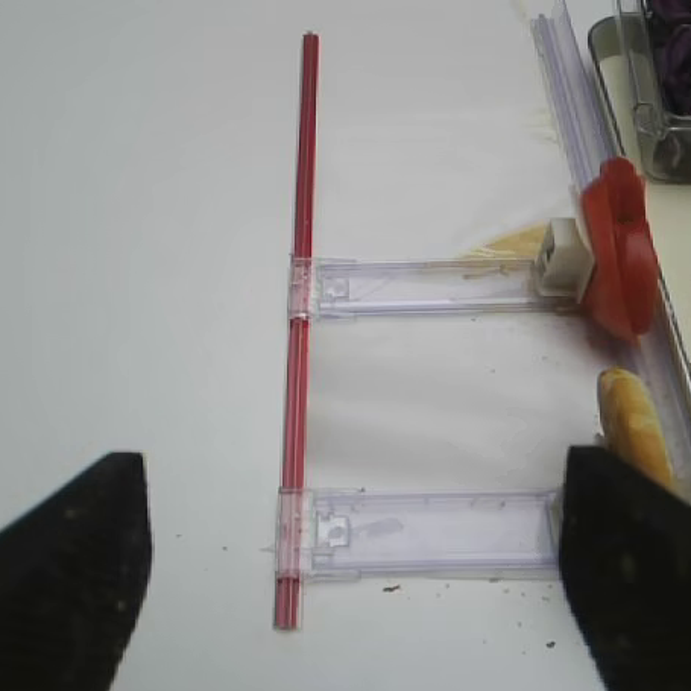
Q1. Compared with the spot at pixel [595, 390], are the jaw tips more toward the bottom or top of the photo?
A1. bottom

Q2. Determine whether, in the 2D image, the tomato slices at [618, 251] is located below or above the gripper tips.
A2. above

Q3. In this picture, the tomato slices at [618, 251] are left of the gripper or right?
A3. right

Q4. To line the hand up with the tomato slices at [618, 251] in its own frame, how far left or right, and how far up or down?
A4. 124 millimetres right; 21 millimetres down

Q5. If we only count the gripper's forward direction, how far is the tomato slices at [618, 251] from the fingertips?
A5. 229 millimetres

